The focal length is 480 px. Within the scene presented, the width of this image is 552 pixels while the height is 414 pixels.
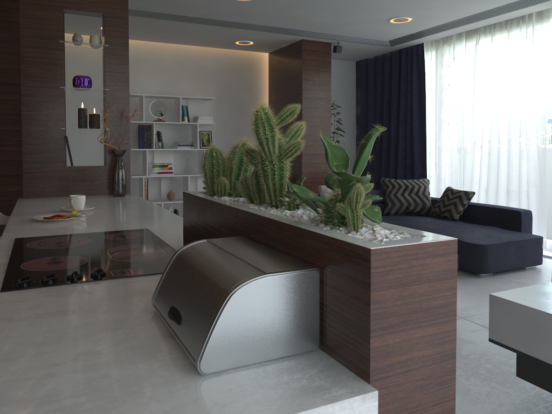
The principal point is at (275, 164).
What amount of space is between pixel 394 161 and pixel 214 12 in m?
3.56

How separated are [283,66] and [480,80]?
2.61 meters

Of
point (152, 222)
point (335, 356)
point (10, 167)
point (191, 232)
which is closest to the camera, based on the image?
point (335, 356)

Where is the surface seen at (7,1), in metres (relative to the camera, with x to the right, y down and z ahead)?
(-2.43, -1.48, 4.31)

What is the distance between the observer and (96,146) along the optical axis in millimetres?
6299

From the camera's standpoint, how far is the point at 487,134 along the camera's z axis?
5781 mm

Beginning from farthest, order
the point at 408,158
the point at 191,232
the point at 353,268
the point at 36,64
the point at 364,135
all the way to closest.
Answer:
the point at 364,135 → the point at 408,158 → the point at 36,64 → the point at 191,232 → the point at 353,268

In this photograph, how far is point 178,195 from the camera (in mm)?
6806

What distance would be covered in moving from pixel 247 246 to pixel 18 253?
0.99 m

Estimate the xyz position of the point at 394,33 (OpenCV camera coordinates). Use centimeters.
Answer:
(150, -165, 600)

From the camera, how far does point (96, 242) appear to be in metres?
1.76

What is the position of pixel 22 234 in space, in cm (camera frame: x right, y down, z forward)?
(-104, 28, 195)

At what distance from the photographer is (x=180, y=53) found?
6756mm

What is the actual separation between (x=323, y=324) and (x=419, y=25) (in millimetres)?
5368

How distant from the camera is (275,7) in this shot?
4890mm

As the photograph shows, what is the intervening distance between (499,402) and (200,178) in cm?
532

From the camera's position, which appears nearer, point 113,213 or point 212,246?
point 212,246

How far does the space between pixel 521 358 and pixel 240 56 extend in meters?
5.89

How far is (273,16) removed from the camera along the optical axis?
17.2 feet

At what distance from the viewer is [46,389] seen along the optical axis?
0.69 metres

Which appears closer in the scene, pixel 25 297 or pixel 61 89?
pixel 25 297

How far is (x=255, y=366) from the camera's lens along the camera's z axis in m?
0.77

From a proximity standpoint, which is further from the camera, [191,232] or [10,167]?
[10,167]
